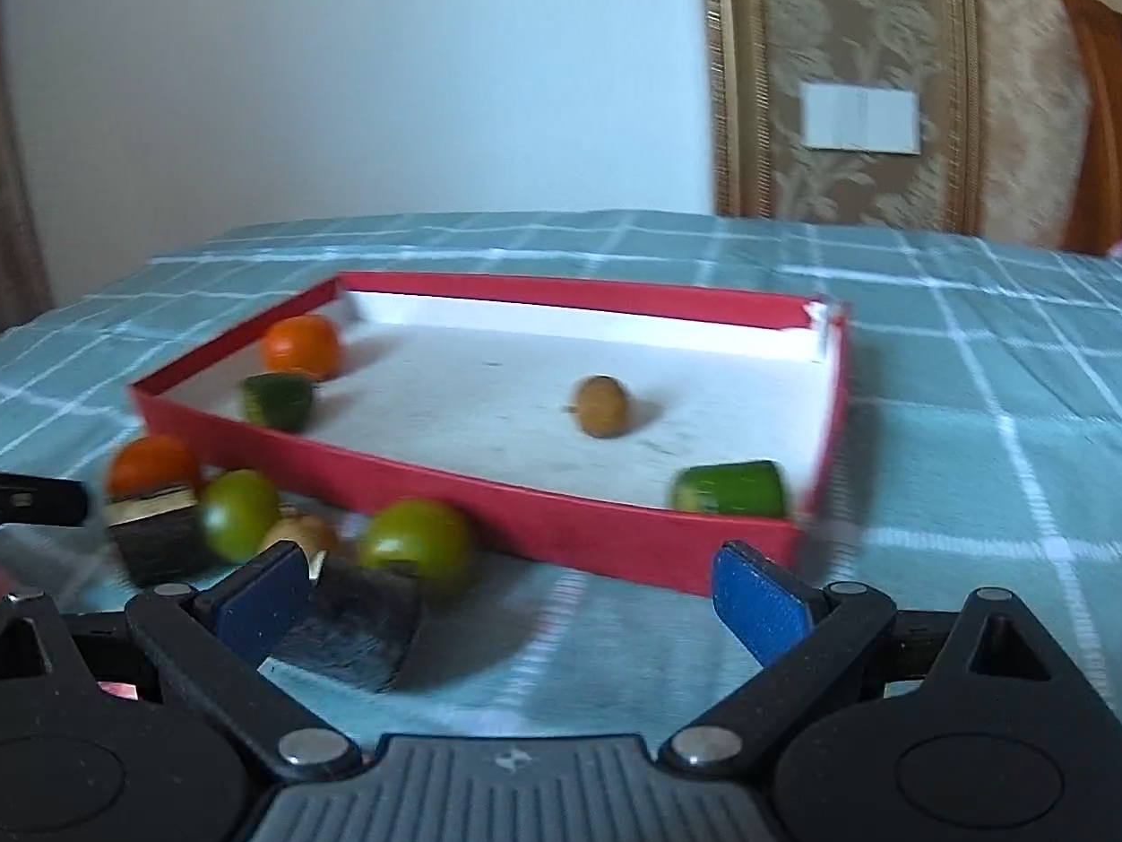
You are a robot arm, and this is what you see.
<question>Determine the physical width of the small brown fruit at pixel <599, 400>.</question>
<answer>1.0 inches</answer>
<question>Which of these is closer to the viewer: the small brown fruit at pixel <599, 400> or the box?
A: the box
B: the small brown fruit</question>
<answer>B</answer>
<question>How far is the orange at pixel <306, 343> from where the picture was taken?
A: 13.8 inches
B: 7.3 inches
C: 3.9 inches</question>
<answer>A</answer>
<question>how far is it the orange at pixel <306, 343> to the box at pixel <451, 395>
A: 6.7 inches
B: 24.9 inches
C: 3.4 inches
D: 12.9 inches</question>
<answer>C</answer>
